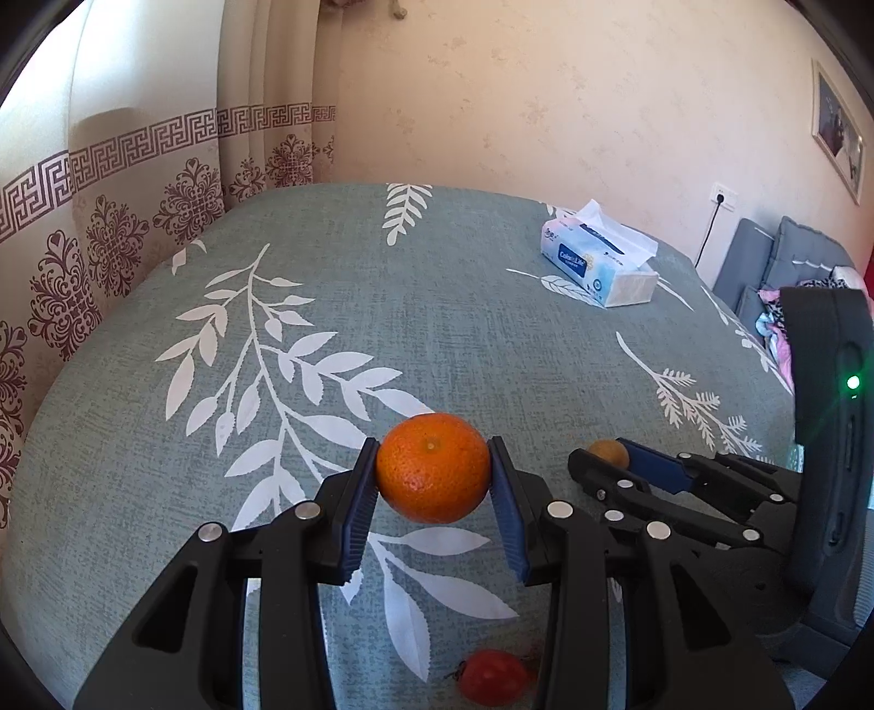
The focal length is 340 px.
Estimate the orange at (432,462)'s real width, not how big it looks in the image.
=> 37 millimeters
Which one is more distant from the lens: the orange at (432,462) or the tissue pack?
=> the tissue pack
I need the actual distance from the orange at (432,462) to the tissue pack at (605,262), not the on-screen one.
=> 292 millimeters
